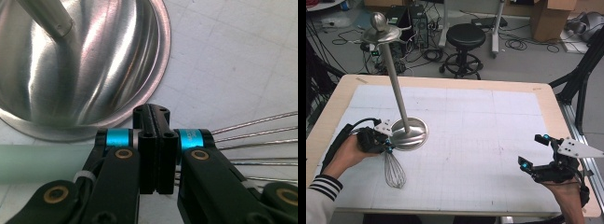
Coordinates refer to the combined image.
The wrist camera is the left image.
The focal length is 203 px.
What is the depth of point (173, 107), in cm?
13.6
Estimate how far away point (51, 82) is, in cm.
13.9
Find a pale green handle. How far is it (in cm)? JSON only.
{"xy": [2, 163], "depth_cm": 13.2}
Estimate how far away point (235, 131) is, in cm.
13.0
